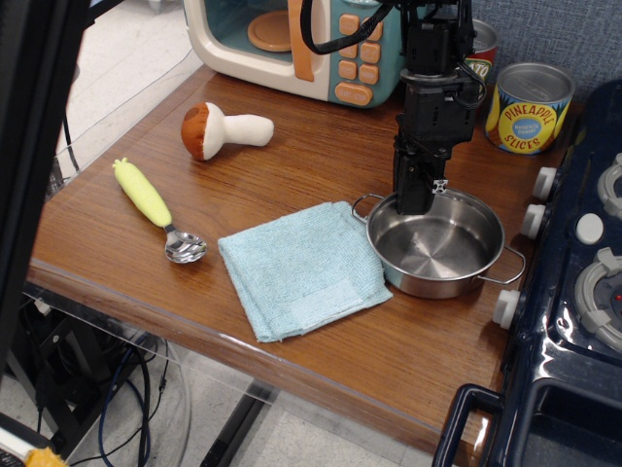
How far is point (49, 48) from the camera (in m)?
0.154
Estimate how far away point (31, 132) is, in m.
0.158
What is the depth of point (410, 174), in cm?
44.1
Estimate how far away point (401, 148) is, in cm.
46.3
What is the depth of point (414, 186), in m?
0.456
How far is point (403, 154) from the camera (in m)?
0.462
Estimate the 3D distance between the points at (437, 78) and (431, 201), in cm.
9.8
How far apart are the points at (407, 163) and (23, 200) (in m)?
0.318
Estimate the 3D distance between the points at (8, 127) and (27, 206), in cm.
2.4
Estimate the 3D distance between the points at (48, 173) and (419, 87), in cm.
30.6
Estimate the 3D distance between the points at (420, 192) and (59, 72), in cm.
33.7
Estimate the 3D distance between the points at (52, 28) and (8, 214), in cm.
5.1
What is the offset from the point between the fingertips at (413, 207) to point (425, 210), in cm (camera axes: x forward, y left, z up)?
-1.0, -0.8, -0.3
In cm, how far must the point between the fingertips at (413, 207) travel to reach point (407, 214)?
1.4
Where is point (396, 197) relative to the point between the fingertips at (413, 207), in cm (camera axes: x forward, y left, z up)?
0.1, 1.4, 0.8
